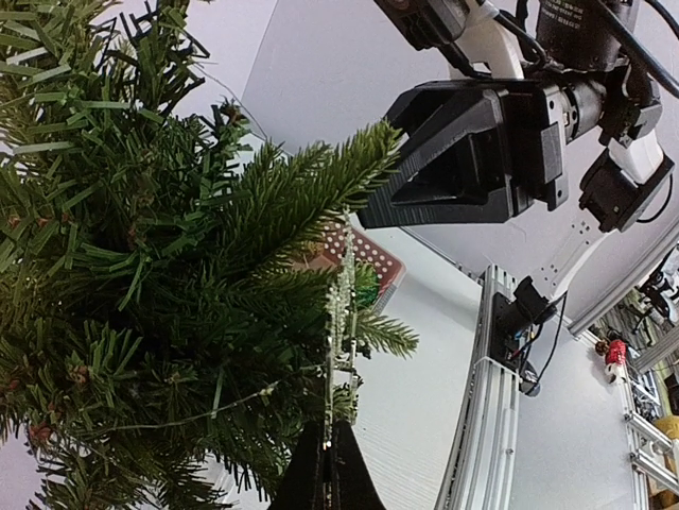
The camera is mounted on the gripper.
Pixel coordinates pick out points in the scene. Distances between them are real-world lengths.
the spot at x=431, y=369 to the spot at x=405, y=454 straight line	161 mm.
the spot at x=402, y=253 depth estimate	743 mm.
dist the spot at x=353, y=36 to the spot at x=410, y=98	619 mm.
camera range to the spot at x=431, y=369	546 mm.
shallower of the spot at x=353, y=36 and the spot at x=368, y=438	The spot at x=368, y=438.
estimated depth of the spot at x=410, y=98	179 mm.
